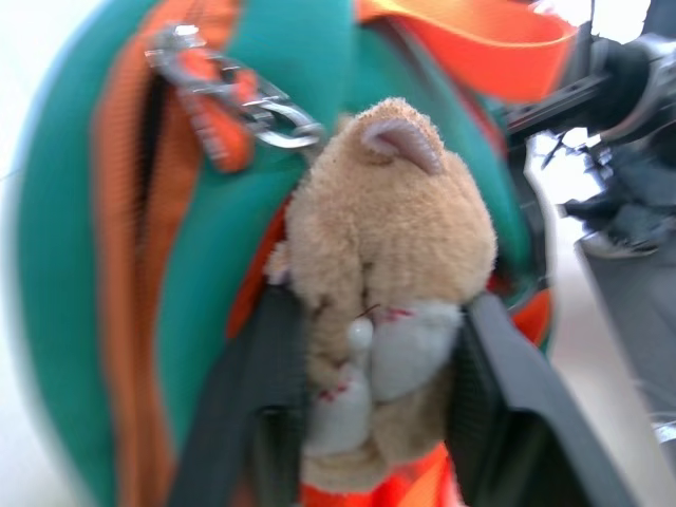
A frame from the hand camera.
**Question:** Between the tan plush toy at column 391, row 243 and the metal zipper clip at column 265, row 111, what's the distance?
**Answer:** 3.8 cm

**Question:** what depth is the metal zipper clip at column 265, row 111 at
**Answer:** 8.5 cm

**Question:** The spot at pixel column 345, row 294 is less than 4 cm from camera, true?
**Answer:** no

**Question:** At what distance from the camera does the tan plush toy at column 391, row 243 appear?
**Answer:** 7.3 cm

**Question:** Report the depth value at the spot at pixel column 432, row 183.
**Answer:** 7.6 cm

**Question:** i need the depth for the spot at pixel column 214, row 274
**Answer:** 8.0 cm

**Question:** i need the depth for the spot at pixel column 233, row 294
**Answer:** 8.1 cm

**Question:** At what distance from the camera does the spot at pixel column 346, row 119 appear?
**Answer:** 9.0 cm

